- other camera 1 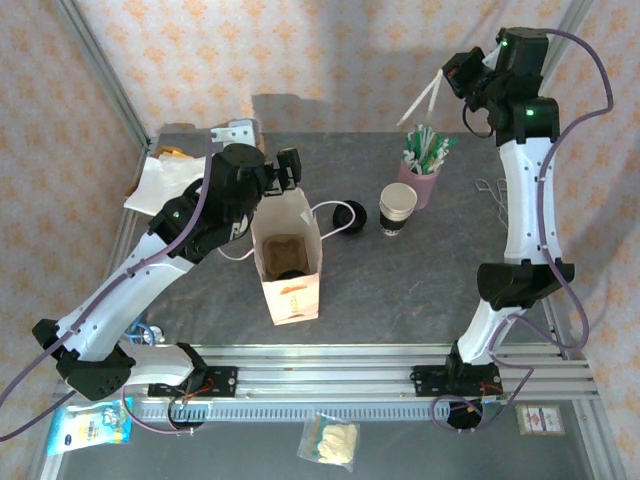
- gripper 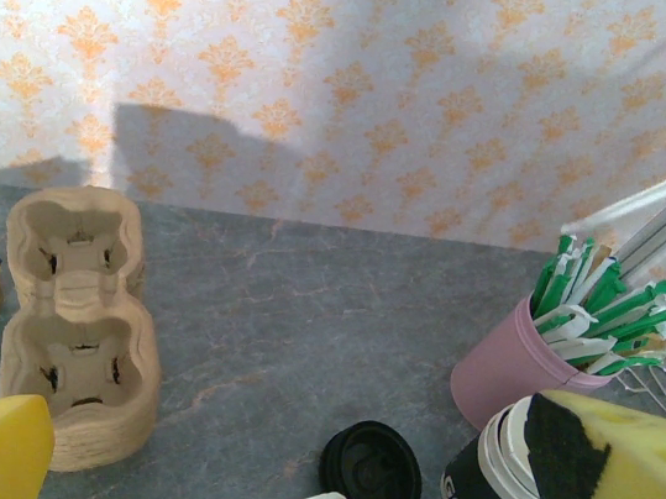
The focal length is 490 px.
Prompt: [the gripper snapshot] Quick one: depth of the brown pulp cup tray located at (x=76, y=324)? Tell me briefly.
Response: That's 37.6 centimetres.

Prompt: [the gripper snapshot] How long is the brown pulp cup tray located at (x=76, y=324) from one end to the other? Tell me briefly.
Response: 23.6 centimetres, roughly.

